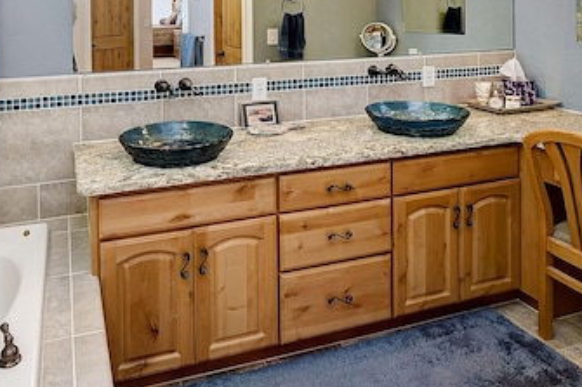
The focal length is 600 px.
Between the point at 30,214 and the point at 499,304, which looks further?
the point at 499,304

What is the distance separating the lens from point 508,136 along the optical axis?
2668mm

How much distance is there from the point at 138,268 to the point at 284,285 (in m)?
0.57

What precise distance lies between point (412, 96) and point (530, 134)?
0.85 metres

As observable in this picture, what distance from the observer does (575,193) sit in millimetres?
2265

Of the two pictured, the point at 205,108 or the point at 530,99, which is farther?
the point at 530,99

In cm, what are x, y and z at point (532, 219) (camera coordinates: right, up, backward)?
(104, -11, -270)

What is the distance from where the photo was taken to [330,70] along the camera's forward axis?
2.93 meters

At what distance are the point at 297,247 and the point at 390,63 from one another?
1228 millimetres

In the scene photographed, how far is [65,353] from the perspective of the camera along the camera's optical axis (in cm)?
165

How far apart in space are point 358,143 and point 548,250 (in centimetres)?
87

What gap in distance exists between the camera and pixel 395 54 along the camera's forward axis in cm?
310

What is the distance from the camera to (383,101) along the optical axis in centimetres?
307

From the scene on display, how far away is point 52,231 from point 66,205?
0.46 feet

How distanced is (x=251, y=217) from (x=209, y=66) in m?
0.82

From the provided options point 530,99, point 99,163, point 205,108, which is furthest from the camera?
point 530,99

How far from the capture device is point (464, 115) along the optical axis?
267 cm

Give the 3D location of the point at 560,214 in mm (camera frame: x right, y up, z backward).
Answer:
(1161, -82, -2711)

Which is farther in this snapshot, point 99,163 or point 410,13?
point 410,13

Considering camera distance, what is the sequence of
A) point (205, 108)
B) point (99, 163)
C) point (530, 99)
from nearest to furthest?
point (99, 163)
point (205, 108)
point (530, 99)

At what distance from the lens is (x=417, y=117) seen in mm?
2930

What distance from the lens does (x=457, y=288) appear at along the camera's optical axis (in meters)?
2.72

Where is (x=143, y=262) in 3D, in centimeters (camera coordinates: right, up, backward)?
(-52, -24, -211)
